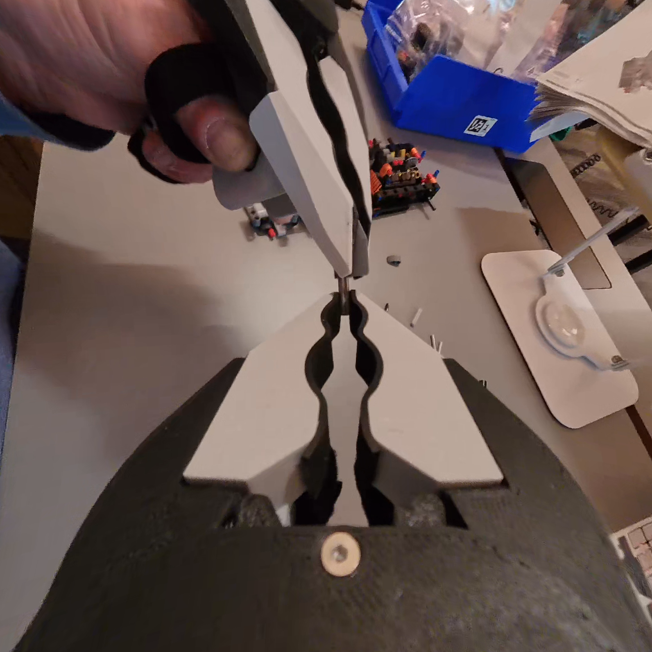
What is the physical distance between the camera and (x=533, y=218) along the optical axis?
19.44 inches

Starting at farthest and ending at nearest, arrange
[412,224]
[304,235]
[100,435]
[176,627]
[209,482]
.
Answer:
[412,224] → [304,235] → [100,435] → [209,482] → [176,627]

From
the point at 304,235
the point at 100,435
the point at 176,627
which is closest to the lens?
the point at 176,627

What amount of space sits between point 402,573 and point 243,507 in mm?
29

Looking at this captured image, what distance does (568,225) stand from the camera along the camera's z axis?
0.510 metres

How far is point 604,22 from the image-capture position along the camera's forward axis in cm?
37.3

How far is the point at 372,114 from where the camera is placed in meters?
0.468

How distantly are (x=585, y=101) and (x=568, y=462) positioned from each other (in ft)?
1.163

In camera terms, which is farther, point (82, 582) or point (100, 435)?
point (100, 435)

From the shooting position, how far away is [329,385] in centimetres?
28.7

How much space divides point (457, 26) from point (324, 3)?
1.404 ft

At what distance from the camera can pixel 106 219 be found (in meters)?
0.291

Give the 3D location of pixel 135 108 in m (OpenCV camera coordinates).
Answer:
(-0.094, -0.109, 0.172)

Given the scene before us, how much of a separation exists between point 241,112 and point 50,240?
0.232m

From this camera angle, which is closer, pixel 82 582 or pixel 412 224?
pixel 82 582

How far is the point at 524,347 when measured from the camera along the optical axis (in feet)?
1.206

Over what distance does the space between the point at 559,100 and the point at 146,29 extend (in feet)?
1.289

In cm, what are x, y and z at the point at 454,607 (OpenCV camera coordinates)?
(1.7, 3.8, 4.3)

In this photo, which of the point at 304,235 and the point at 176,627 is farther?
the point at 304,235

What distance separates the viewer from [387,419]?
0.247 ft

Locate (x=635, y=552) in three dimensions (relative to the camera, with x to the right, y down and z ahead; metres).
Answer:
(0.301, 0.220, 0.302)

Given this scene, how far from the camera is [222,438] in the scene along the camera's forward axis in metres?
0.073

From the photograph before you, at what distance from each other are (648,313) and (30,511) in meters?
0.735
